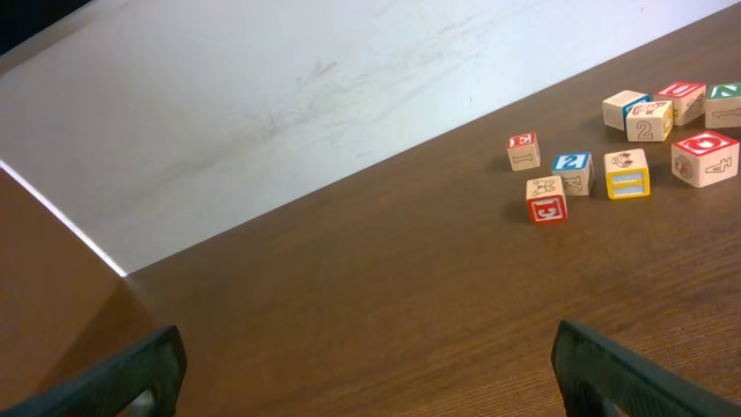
**How far is the butterfly block near (703, 154) beyond where the jaws currently end, along the gripper axis, in centimeters? Round it. Tell me briefly.**
Around 21 centimetres forward.

**How much left-right adjustment before the fingers are lined up with the butterfly block near (703, 154), in centimeters? Round it. Reply in plain English.**
26 centimetres right to line up with the butterfly block near (703, 154).

